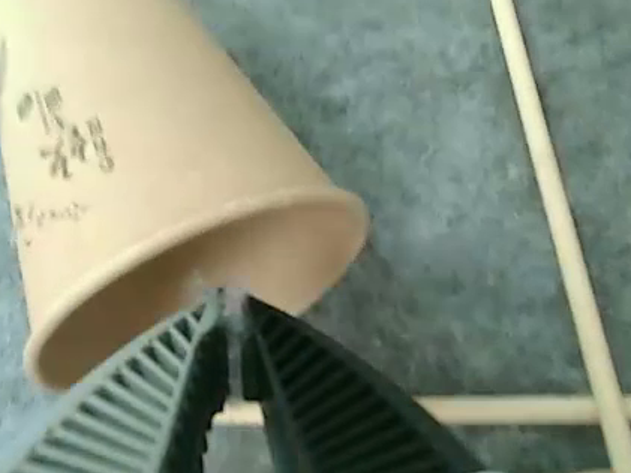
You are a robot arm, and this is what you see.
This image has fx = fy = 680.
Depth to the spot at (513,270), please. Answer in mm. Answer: 176
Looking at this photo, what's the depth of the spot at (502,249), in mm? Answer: 177
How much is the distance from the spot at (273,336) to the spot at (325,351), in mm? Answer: 10
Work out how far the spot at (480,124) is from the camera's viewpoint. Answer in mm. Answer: 182
